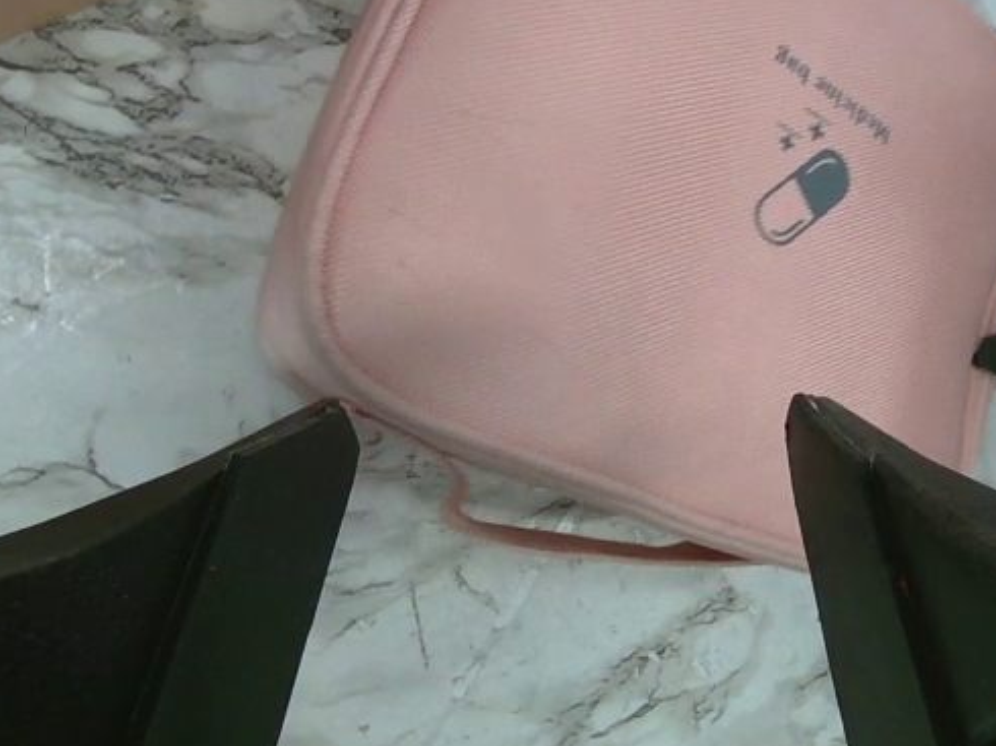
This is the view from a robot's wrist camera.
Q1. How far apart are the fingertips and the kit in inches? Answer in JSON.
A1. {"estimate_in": 3.5}

